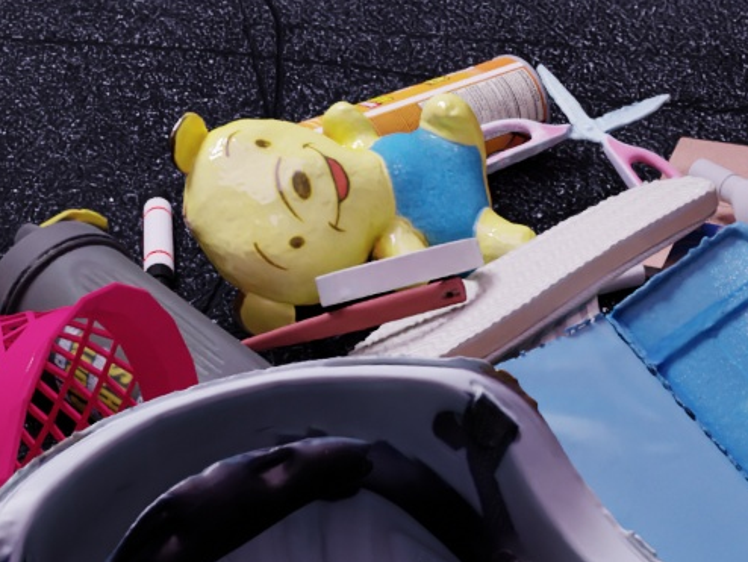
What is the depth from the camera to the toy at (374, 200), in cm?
88.0
